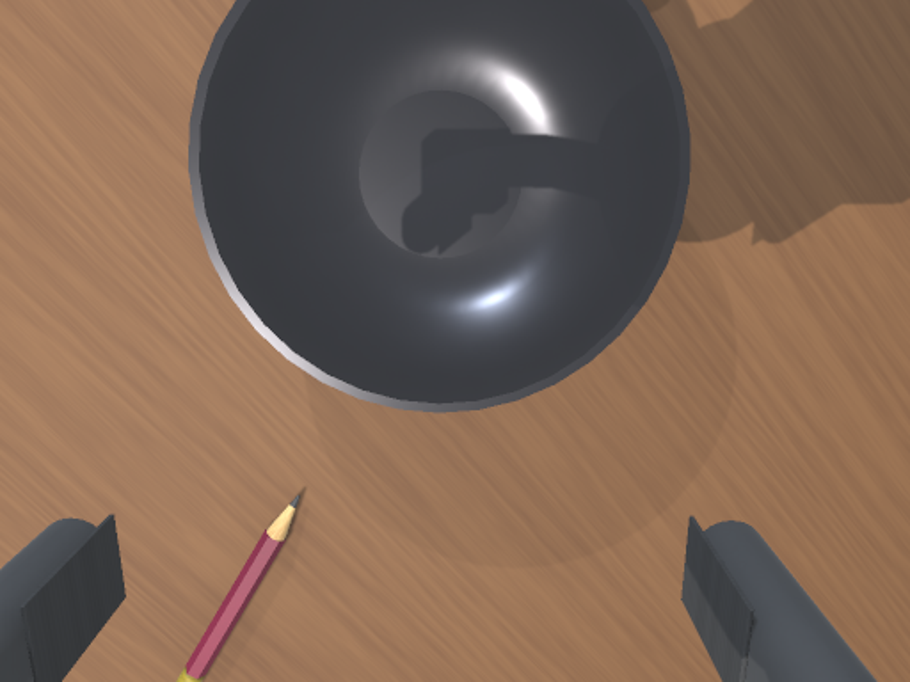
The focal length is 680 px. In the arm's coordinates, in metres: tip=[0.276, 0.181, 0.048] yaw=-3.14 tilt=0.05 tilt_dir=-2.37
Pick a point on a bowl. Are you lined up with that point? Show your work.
Bowl: at (439, 187)
Where the gripper would land: (417, 388)
Gap right in the image ~ 0.007 m
Gap up in the image ~ 0.062 m
Image right, in the arm's axes = (cos(yaw), sin(yaw)) = (cos(-3.14), sin(-3.14)) = (-1.000, -0.002)
Image up, in the arm's axes = (-sin(yaw), cos(yaw)) = (0.002, -1.000)
Move = gap right * image right + gap up * image up = 0.007 * (-1.000, -0.002) + 0.062 * (0.002, -1.000) = (-0.007, -0.062) m
Target = tip + move = (0.276, 0.181) + (-0.007, -0.062) = (0.269, 0.119) m
Length of the move = sqrt((-0.007)**2 + (-0.062)**2) = 0.062 m
Lined up (within 0.02 m)? 0.062 >= 0.02, so no
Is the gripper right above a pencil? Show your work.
Pencil: at (239, 597)
Where the gripper would land: (417, 388)
Gap right in the image ~ -0.072 m
Gap up in the image ~ -0.094 m
Image right, in the arm's axes = (cos(yaw), sin(yaw)) = (cos(-3.14), sin(-3.14)) = (-1.000, -0.002)
Image up, in the arm's axes = (-sin(yaw), cos(yaw)) = (0.002, -1.000)
Move = gap right * image right + gap up * image up = -0.072 * (-1.000, -0.002) + (-0.094) * (0.002, -1.000) = (0.072, 0.094) m
Target = tip + move = (0.276, 0.181) + (0.072, 0.094) = (0.348, 0.275) m
Length of the move = sqrt(0.072**2 + 0.094**2) = 0.118 m
Lined up (within 0.02 m)? 0.118 >= 0.02, so no
